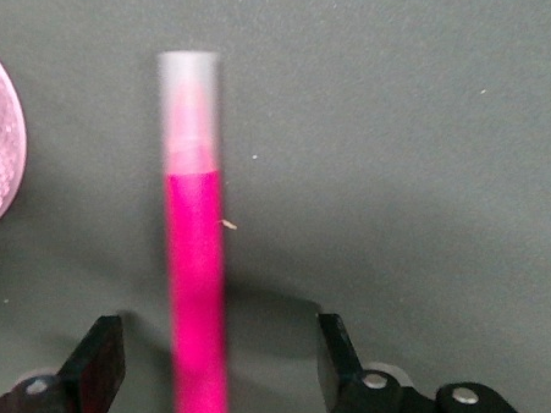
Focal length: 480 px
* **tool tip to the pink marker at pixel [197, 282]:** 4 cm
